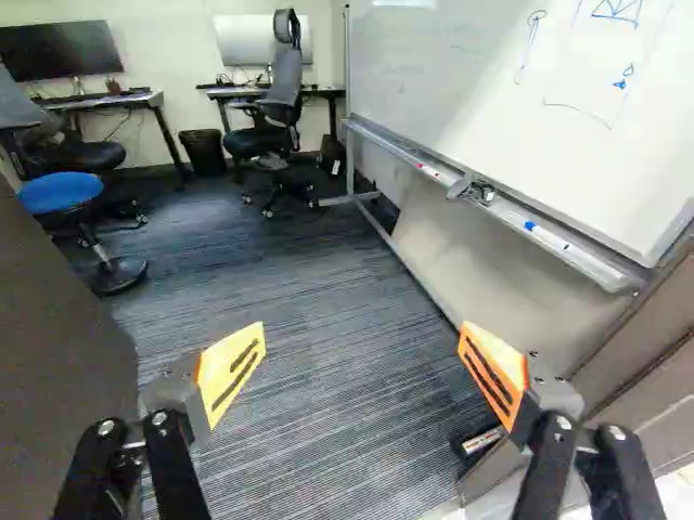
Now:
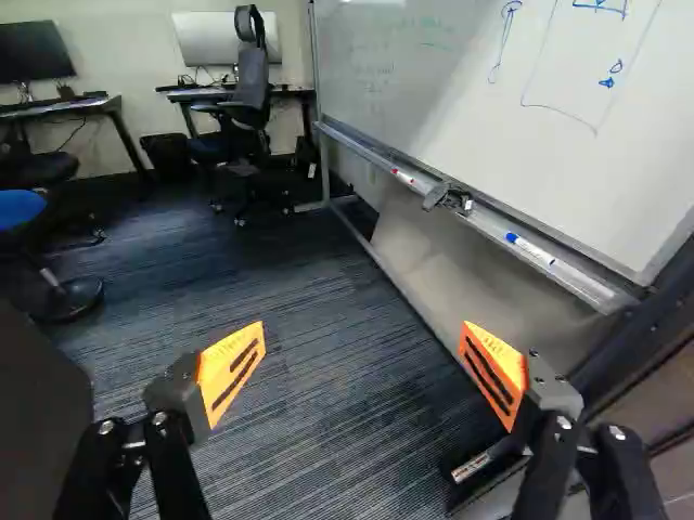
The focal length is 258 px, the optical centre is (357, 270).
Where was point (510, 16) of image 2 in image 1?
[535, 24]
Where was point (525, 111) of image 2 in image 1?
[546, 109]
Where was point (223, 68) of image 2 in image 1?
[258, 68]
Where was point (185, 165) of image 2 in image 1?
[218, 159]
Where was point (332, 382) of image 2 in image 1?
[352, 361]
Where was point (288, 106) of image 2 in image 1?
[317, 105]
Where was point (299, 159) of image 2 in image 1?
[324, 157]
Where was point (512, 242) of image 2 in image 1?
[530, 229]
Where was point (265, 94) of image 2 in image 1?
[298, 93]
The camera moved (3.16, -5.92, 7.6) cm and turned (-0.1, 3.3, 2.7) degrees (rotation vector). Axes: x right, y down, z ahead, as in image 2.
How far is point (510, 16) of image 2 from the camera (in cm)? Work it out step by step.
Same point in image 1: (535, 24)
Lens distortion: too large to triangulate
Depth ≈ 52.5 cm
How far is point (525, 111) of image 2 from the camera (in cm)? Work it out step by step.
Same point in image 1: (546, 109)
Lens distortion: small
Without the rotation = (546, 109) rotated by (0.1, -3.3, -2.7) degrees = (517, 106)
Parallax in x = 517 − 525 = -8 px, too small to triangulate
Depth ≈ 54.8 cm
